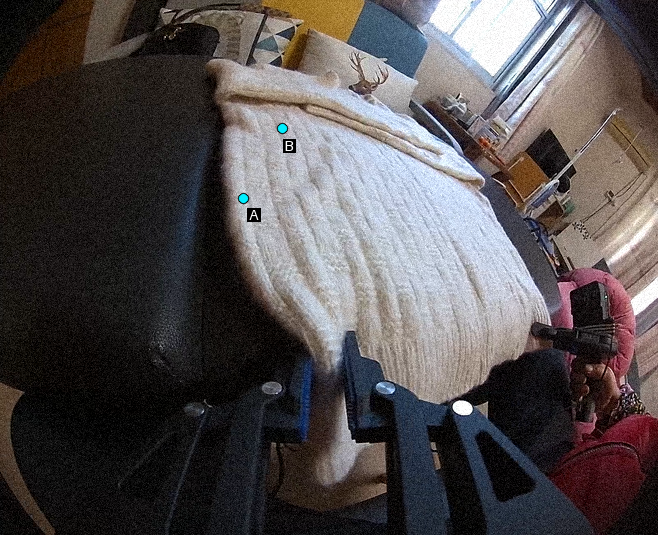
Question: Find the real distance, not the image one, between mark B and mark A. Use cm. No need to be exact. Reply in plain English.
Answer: 12 centimeters or so.

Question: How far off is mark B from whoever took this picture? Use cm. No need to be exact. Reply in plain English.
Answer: Maybe 22 centimeters.

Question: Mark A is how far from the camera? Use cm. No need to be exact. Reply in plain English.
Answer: Close to 15 centimeters.

